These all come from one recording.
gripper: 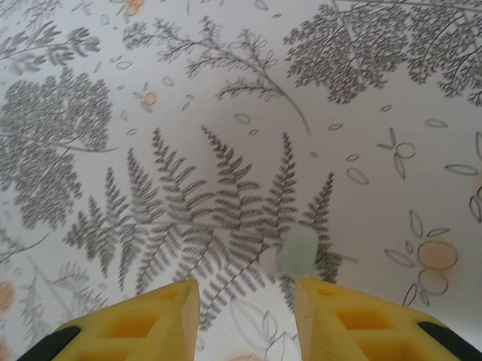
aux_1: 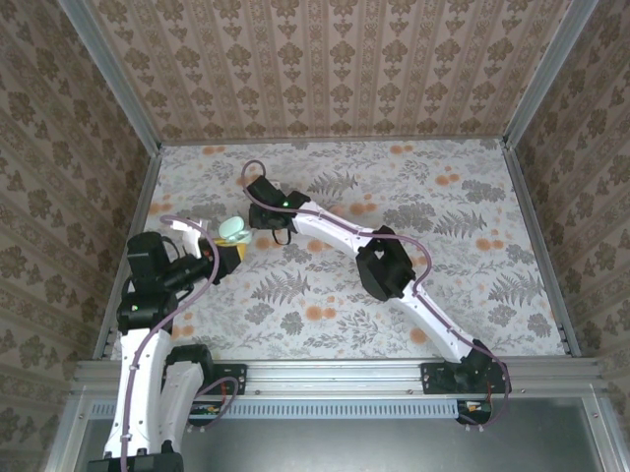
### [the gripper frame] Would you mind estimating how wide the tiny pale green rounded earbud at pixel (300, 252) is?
1.5 cm

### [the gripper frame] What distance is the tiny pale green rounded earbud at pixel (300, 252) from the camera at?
12.3 cm

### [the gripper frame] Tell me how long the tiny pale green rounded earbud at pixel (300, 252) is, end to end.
2.2 cm

